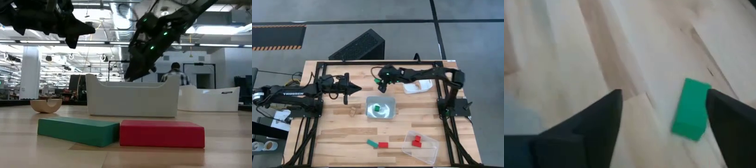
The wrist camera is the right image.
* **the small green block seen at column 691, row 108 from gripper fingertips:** 4in.
